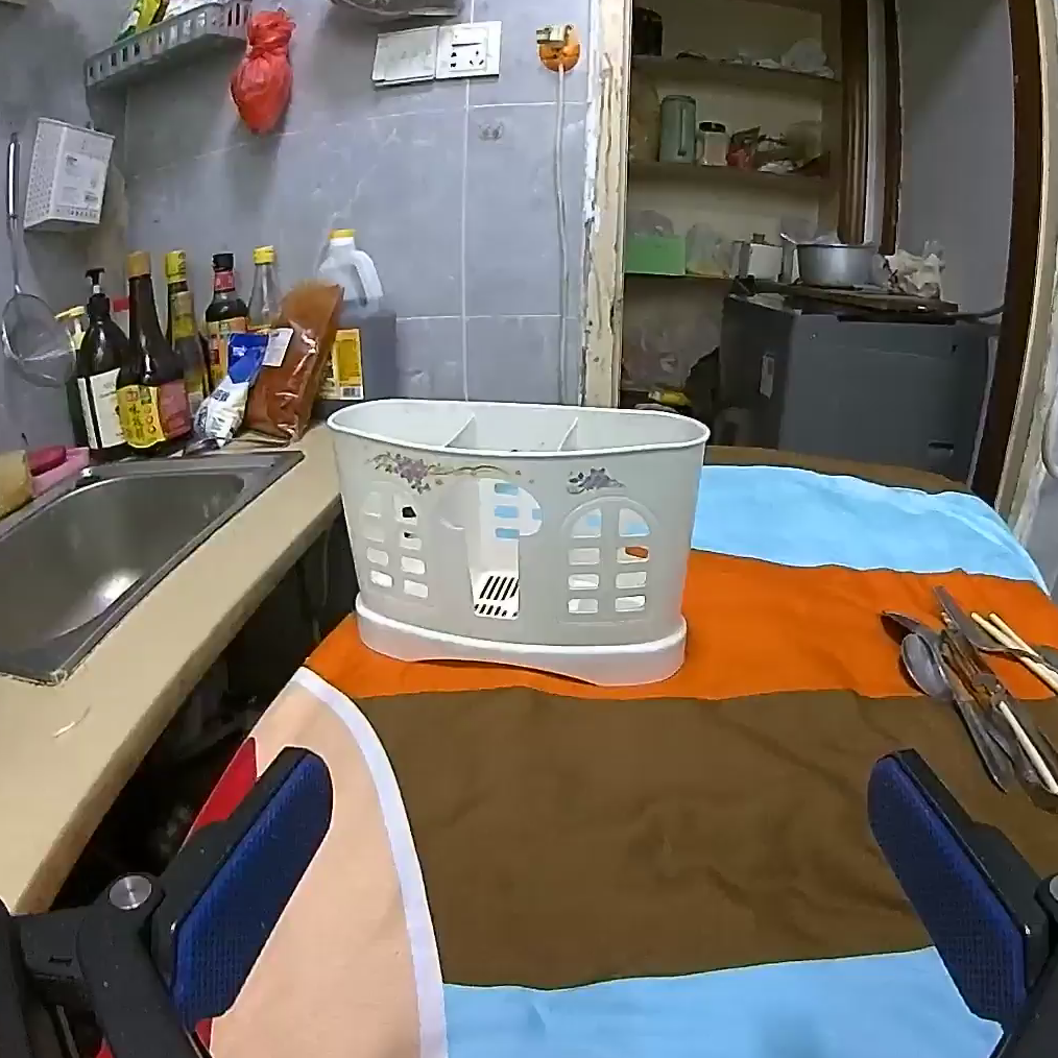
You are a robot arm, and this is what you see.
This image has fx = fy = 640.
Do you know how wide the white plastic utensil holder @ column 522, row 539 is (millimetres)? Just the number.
172
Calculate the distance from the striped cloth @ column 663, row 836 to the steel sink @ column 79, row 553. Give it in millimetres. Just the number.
770
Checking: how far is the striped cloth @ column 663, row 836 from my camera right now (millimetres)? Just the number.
241
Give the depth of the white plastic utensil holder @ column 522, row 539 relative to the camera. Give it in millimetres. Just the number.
291
